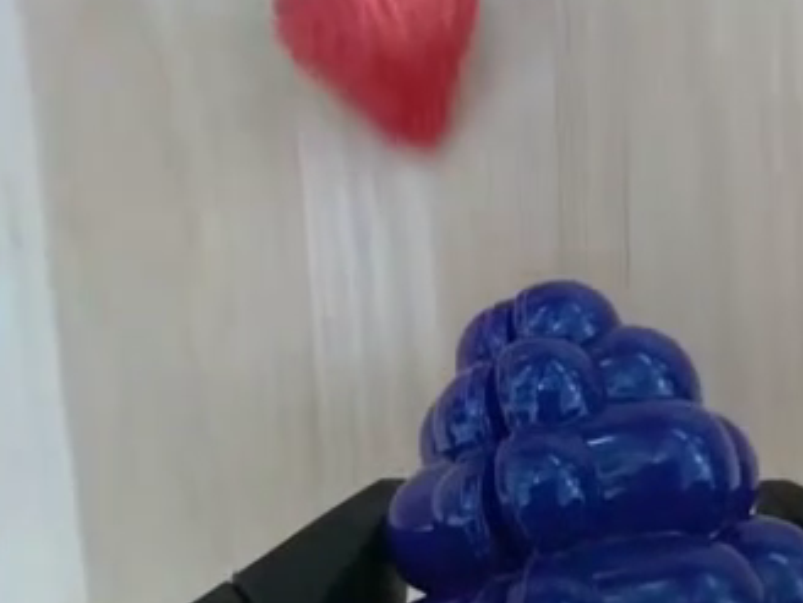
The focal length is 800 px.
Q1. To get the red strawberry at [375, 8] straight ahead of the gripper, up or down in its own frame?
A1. Go up.

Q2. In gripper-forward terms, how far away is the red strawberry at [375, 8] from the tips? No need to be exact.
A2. Still 3 cm.

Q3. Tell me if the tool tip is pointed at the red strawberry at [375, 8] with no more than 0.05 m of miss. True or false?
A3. false

